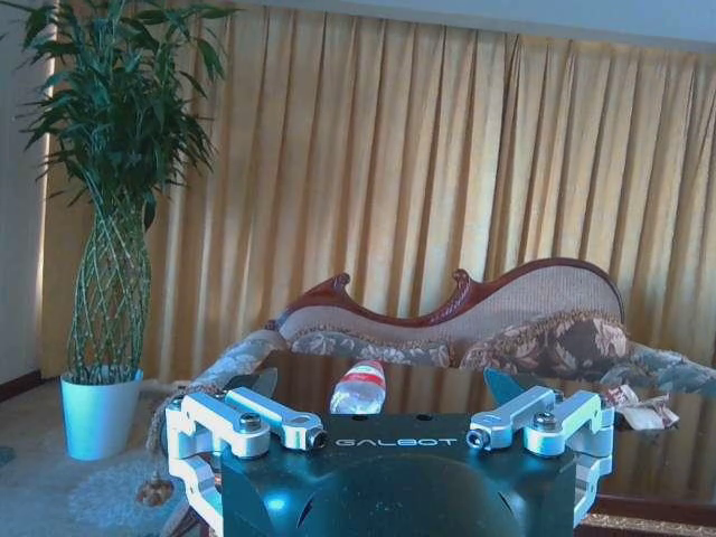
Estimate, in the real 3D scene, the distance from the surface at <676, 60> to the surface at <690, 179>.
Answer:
Approximately 0.71m.
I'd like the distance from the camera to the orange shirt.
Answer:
Not in frame.
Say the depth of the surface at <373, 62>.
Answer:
Approximately 2.58m.
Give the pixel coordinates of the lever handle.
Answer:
Not in this picture.
